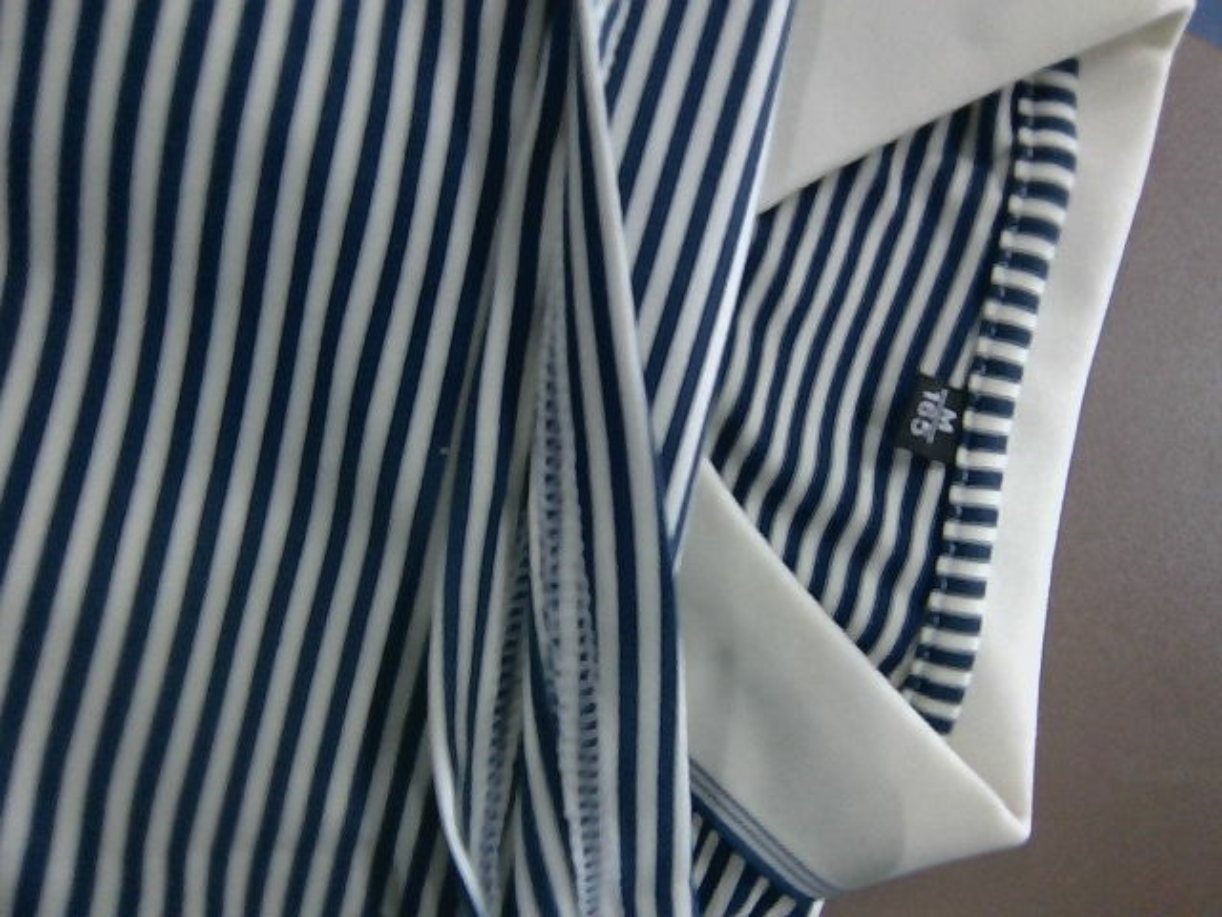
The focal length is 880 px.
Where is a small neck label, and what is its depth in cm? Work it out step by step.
Pixel: (930, 421)
Endpoints: (921, 453), (947, 384)
Size in the image = √((947 − 921)² + (453 − 384)²) = 74 px
Real size ≈ 1.3 cm
Distance from the camera = focal length × real size / size in the image = 880 × 1.3 / 74 = 15.5 cm
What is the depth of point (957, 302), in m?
0.16
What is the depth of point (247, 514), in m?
0.13
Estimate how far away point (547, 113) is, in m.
0.13
